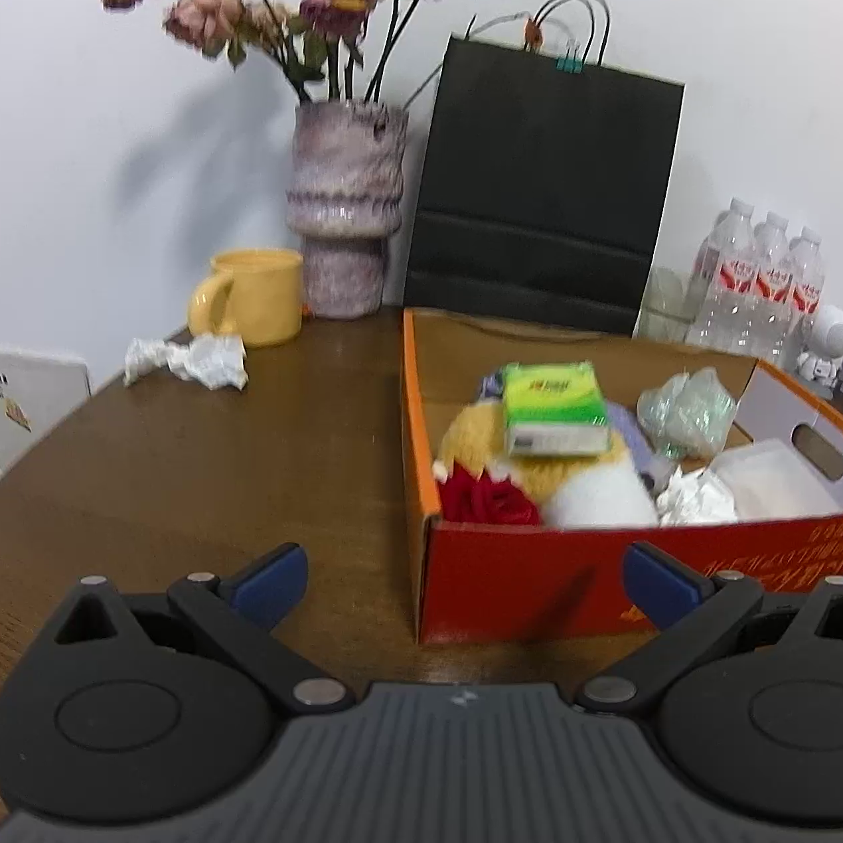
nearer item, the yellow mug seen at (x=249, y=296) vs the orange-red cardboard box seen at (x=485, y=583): the orange-red cardboard box
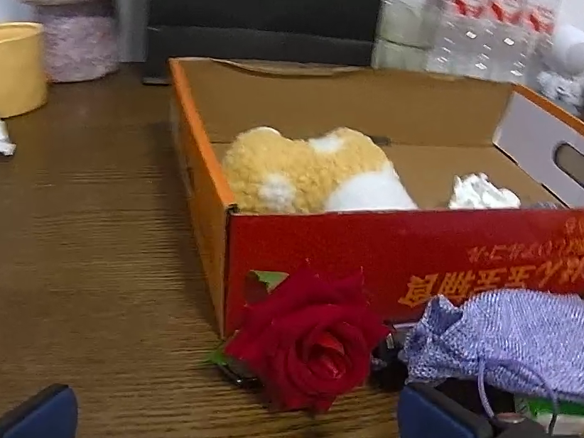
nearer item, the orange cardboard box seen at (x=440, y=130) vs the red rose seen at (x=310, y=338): the red rose
